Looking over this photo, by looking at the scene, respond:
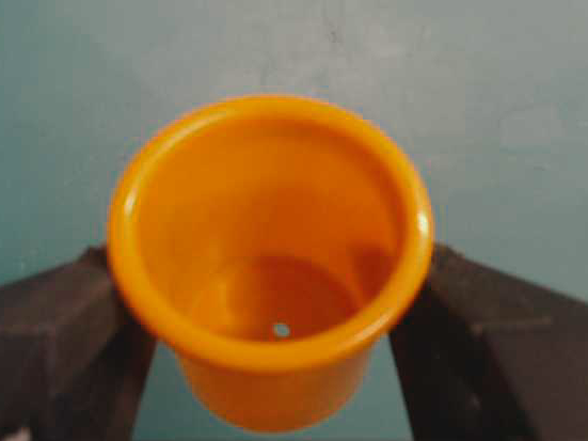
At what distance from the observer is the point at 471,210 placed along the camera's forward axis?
24.4 centimetres

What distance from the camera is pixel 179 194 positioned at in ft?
0.44

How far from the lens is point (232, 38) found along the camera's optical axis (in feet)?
0.98

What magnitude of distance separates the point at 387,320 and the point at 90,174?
18.3 cm

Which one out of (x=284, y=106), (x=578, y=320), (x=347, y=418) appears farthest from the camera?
(x=347, y=418)

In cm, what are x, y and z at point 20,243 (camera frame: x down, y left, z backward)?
(0.9, 10.0, -24.4)

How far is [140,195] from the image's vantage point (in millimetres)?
118

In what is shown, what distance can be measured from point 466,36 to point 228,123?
0.19 metres

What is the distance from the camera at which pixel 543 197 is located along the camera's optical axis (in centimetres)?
24.7

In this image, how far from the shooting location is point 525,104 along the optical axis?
0.27 meters

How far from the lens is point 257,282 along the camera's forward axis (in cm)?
15.8

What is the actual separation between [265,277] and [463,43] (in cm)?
17.7

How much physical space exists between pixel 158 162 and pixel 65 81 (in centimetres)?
18.8

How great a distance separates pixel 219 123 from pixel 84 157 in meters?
0.15

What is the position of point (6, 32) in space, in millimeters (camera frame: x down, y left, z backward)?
(-87, 133, -308)

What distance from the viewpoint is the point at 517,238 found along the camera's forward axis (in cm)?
23.8

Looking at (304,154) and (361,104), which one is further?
(361,104)

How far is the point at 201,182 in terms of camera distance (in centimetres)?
13.6

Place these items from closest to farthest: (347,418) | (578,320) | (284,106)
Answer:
1. (578,320)
2. (284,106)
3. (347,418)

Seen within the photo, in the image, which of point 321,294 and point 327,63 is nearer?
point 321,294

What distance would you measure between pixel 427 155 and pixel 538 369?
184 millimetres

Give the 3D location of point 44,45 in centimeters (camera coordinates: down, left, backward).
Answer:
(-7.9, 11.3, -30.2)

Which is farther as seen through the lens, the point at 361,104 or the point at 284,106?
the point at 361,104
